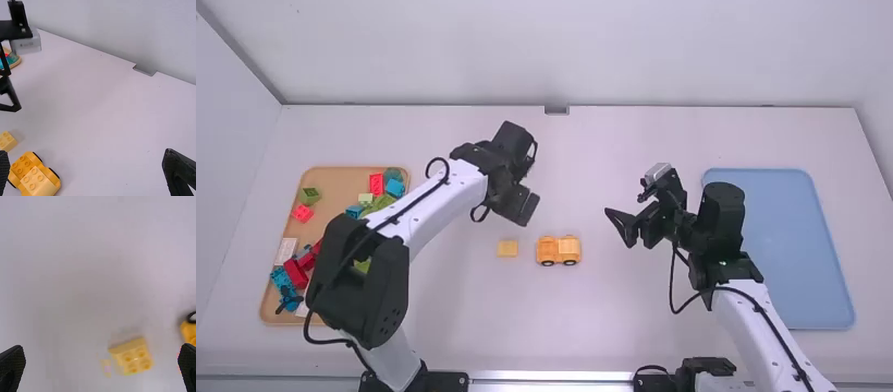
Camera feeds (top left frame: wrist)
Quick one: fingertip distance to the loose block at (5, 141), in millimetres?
About 288 millimeters.
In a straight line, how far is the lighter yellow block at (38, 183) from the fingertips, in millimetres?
About 196 millimeters.
